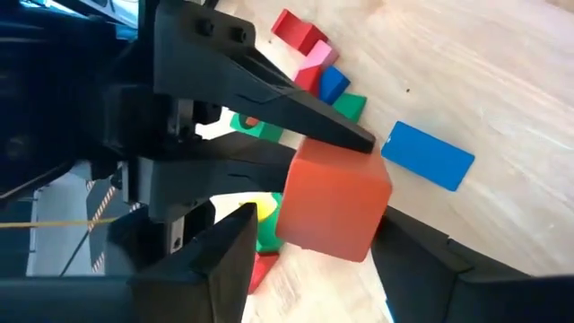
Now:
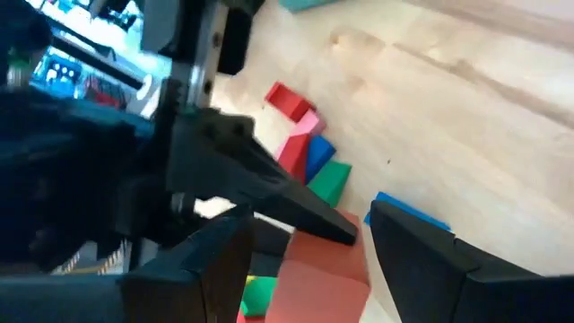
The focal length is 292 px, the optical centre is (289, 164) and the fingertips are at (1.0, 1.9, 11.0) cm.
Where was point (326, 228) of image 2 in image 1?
[338, 133]
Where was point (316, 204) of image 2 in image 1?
[327, 109]
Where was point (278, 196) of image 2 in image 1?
[283, 96]
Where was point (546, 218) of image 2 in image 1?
out of view
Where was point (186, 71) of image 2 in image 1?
out of view
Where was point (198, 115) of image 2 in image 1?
[184, 4]
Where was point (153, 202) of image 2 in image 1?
[145, 115]
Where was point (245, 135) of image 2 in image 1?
[245, 43]
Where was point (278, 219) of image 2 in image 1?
[284, 127]
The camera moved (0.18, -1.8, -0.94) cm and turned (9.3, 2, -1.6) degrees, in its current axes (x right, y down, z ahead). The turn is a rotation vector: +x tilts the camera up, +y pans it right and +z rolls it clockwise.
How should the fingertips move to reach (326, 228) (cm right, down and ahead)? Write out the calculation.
Match in image 1: (338, 133)
Lens distortion: small
Without the rotation = (338, 133) rotated by (-9.3, -2, 1.6) degrees = (328, 182)
Disparity in y = 182 - 228 = -46 px
Pixels from centre = 182 - 164 = 18 px
Depth = (focal length × move down - pixels from centre × move ahead) / disparity = (292 × (-1.8) - 18 × (-0.94)) / (-46) = (-525.6 - (-16.92)) / (-46) = -508.68 / (-46) = 11.1 cm
Right of the camera = (x - centre x) × depth / focal length = (326 - 289) × 11.1 / 292 = 1.4 cm
Down from the camera = (y - centre y) × depth / focal length = (228 - 164) × 11.1 / 292 = 2.4 cm
Offset = (right, down, depth) - fingertips = (1.4, 2.4, 11.1) - (1.0, 1.9, 11.0) = (0.4, 0.5, 0.1) cm
Would closing now pinch that exact spot? yes
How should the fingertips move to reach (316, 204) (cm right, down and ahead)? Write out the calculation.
Match in image 1: (327, 109)
Lens distortion: small
Without the rotation = (327, 109) rotated by (-9.3, -2, 1.6) degrees = (317, 158)
Disparity in y = 158 - 204 = -46 px
Pixels from centre = 158 - 164 = -6 px
Depth = (focal length × move down - pixels from centre × move ahead) / disparity = (292 × (-1.8) - (-6) × (-0.94)) / (-46) = (-525.6 - 5.64) / (-46) = -531.24 / (-46) = 11.5 cm
Right of the camera = (x - centre x) × depth / focal length = (316 - 289) × 11.5 / 292 = 1.1 cm
Down from the camera = (y - centre y) × depth / focal length = (204 - 164) × 11.5 / 292 = 1.6 cm
Offset = (right, down, depth) - fingertips = (1.1, 1.6, 11.5) - (1.0, 1.9, 11.0) = (0.1, -0.3, 0.5) cm
Would closing now pinch that exact spot? maybe
